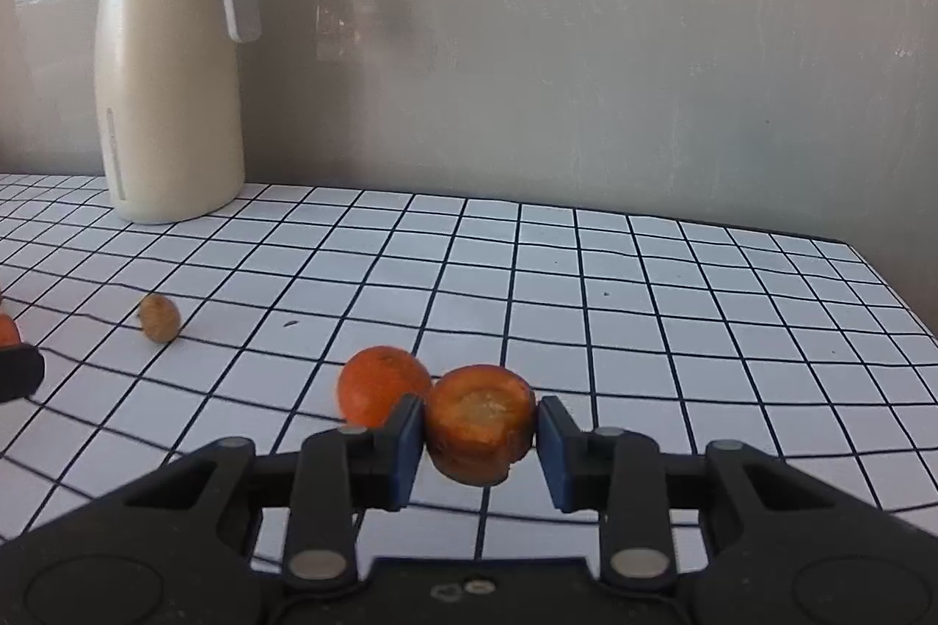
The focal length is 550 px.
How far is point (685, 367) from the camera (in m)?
0.297
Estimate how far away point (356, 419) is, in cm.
23.0
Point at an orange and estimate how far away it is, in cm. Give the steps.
Pixel: (377, 375)
Edges: (340, 408), (415, 358)
Size in the image = sqrt((415 - 340)^2 + (408 - 358)^2) = 90 px
Physical size: about 4.0 cm
Depth = focal length * physical size / size in the image = 550 * 4.0 / 90 = 24.4 cm
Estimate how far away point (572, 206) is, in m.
0.521
